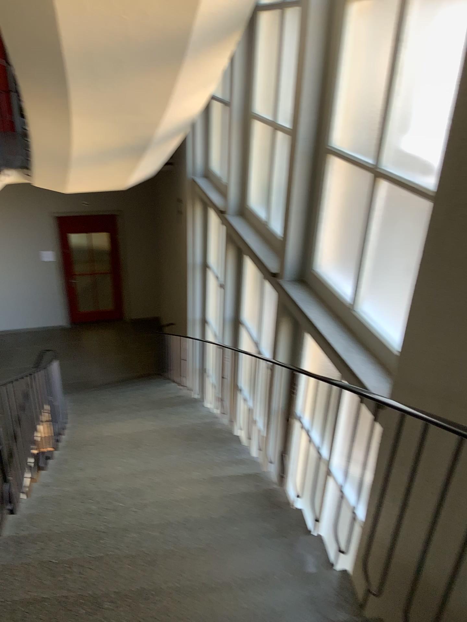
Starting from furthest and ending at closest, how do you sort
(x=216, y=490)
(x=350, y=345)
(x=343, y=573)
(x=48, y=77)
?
(x=48, y=77) → (x=216, y=490) → (x=350, y=345) → (x=343, y=573)

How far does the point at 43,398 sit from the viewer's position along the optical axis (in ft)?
11.4

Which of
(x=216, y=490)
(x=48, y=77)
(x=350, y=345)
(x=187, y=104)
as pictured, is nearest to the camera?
(x=350, y=345)

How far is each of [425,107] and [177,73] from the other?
81.7 inches

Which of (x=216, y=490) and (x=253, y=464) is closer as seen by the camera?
(x=216, y=490)

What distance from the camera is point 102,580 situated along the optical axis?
6.93 ft

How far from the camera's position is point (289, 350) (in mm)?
3863

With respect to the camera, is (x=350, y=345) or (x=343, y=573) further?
(x=350, y=345)

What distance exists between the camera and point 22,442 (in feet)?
10.3

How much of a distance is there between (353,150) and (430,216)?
1491 mm

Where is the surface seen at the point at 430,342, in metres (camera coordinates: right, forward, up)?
(0.79, 2.05, -0.15)

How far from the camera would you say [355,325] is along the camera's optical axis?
10.3 ft

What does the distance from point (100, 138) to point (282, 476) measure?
11.0 feet

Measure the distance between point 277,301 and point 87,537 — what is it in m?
2.17

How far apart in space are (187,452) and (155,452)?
9.8 inches

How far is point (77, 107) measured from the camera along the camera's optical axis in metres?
4.04

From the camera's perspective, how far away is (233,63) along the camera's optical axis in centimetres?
430

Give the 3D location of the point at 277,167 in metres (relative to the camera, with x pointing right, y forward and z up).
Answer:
(0.31, 3.59, 0.95)

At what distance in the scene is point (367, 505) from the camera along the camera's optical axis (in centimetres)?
254

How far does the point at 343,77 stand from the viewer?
320 cm

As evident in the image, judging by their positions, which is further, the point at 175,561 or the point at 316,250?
the point at 316,250

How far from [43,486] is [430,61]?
3266 mm

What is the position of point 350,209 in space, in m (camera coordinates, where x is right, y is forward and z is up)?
(0.75, 3.30, 0.61)
